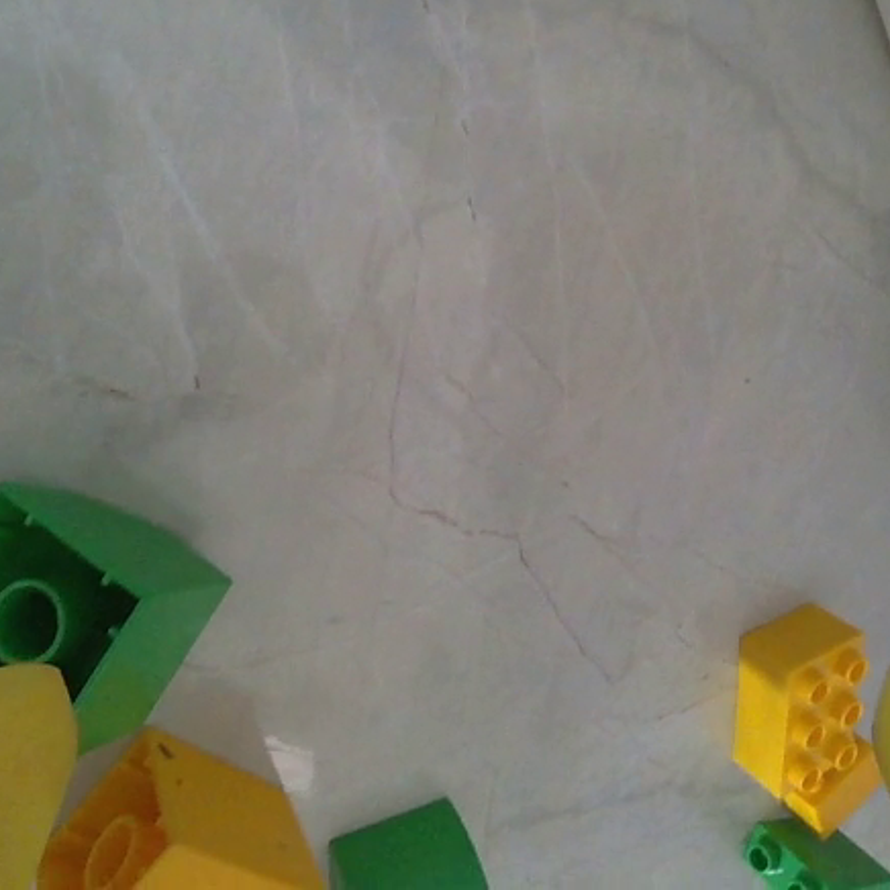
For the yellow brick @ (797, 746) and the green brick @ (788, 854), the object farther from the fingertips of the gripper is the green brick.
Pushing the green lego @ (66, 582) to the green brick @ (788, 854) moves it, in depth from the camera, farther
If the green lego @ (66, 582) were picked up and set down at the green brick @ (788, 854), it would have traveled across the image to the right.
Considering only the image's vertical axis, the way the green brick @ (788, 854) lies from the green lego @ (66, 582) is down.
